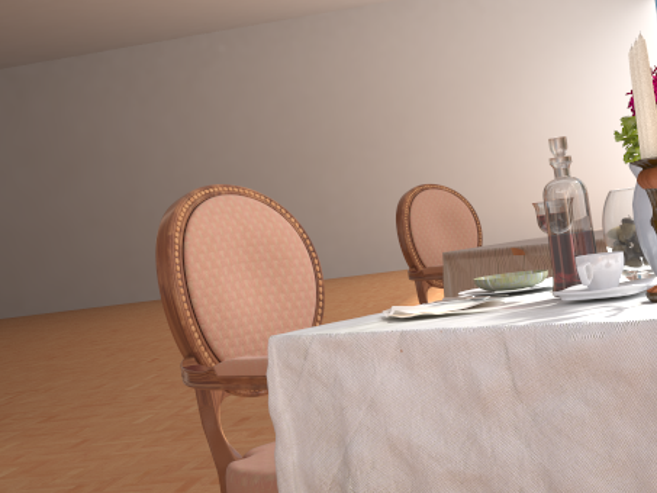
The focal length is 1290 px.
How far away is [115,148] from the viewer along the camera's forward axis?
20.1 meters

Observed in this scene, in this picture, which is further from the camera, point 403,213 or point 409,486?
point 403,213

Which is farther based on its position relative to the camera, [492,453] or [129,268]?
[129,268]

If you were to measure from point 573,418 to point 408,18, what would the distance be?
1808cm

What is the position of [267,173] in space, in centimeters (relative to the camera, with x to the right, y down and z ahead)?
(-94, -112, 1965)

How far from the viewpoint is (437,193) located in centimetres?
508

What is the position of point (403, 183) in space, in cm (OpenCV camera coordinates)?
(112, -95, 1929)

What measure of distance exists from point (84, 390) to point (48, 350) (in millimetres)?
4146

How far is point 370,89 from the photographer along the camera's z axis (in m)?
19.3

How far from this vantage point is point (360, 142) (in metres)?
19.4

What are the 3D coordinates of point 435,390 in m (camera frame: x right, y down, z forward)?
(0.13, 0.18, 1.64)

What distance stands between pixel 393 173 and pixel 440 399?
17.8m

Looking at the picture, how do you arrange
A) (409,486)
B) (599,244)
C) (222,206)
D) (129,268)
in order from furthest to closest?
(129,268) > (599,244) > (222,206) > (409,486)

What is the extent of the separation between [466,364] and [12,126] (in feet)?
64.3

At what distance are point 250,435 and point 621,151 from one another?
46.9ft

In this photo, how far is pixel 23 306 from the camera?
20461 mm

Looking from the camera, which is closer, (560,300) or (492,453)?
(492,453)

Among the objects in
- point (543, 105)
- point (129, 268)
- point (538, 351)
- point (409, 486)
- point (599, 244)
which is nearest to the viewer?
point (538, 351)

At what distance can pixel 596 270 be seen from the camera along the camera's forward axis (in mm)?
1714

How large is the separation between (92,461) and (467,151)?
14.4 meters

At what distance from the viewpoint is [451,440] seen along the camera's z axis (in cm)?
162

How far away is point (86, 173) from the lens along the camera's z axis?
66.2ft

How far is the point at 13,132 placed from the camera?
66.8 feet
